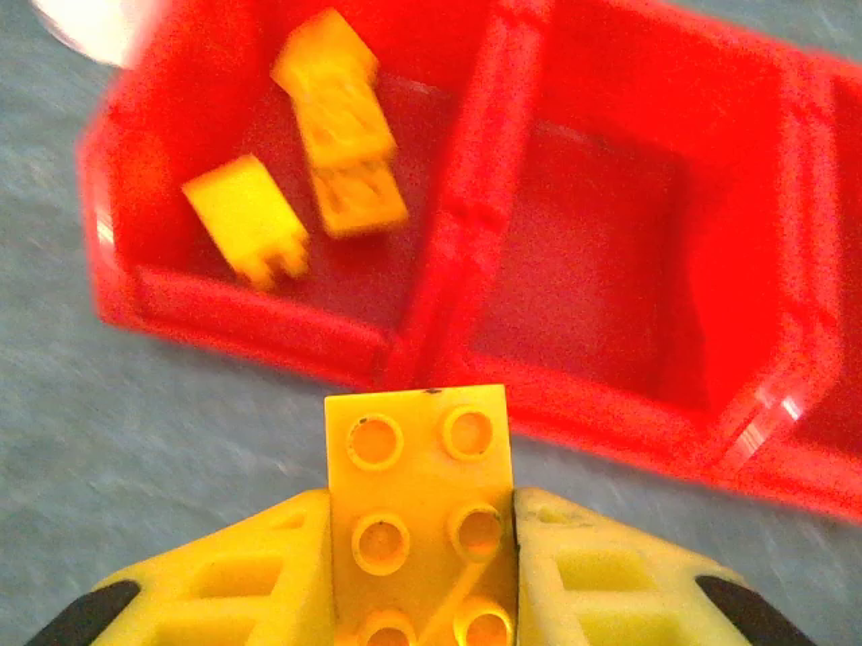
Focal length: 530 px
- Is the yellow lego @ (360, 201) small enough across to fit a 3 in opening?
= yes
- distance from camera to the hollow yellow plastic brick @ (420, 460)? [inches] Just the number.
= 3.5
